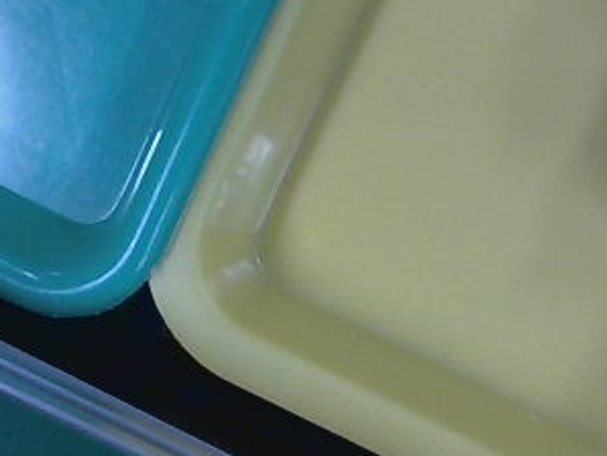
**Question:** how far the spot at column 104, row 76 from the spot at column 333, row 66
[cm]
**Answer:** 6.1cm

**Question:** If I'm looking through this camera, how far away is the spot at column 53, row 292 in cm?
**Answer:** 23.9cm

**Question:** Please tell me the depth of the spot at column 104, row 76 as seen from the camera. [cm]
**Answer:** 26.0cm

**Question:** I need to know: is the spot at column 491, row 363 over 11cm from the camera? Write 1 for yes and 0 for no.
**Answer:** 1

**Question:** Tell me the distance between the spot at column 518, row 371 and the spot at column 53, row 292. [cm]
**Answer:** 12.7cm

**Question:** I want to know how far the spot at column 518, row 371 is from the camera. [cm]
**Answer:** 26.1cm

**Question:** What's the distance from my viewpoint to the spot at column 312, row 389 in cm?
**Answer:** 23.8cm

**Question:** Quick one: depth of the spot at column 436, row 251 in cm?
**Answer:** 26.1cm

